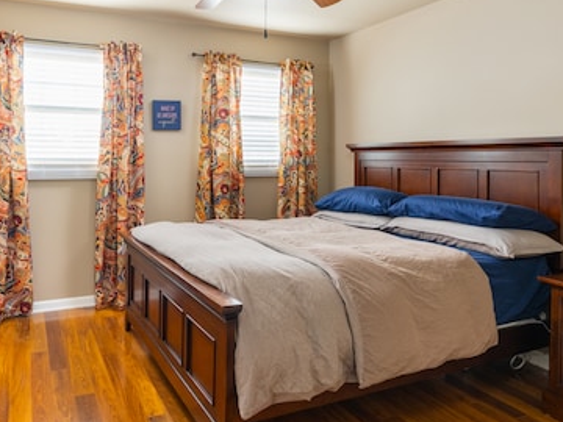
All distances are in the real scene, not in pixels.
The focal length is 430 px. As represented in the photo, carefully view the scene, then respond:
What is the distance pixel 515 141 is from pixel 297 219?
1560 millimetres

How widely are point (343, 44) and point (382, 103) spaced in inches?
33.6

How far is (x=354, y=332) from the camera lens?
2075 mm

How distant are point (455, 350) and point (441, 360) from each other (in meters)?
0.11

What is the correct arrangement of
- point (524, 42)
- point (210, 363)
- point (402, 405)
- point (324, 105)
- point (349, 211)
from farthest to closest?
point (324, 105) → point (349, 211) → point (524, 42) → point (402, 405) → point (210, 363)

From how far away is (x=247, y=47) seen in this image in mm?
4210

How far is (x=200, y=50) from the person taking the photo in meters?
3.92

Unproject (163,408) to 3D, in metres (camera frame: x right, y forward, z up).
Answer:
(-0.64, 2.30, -1.03)

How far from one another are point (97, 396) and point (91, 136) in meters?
2.11

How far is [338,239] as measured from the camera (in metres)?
2.89

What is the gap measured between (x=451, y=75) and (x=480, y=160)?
0.76 metres

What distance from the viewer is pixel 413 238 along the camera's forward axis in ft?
10.5

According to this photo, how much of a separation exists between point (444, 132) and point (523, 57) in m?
0.75

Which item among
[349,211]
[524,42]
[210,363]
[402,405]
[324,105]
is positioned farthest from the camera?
[324,105]

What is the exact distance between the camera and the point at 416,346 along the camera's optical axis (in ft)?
7.45

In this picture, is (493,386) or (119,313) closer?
(493,386)

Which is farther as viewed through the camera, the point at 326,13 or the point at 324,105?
the point at 324,105

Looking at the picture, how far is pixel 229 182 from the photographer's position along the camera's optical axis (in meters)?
4.09

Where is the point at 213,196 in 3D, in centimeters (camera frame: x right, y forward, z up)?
(-67, 408, 15)

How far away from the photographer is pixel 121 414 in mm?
2210

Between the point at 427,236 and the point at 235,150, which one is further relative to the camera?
the point at 235,150

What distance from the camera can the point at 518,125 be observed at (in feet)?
10.9

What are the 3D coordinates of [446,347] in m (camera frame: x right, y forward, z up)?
(0.77, 2.41, -0.65)
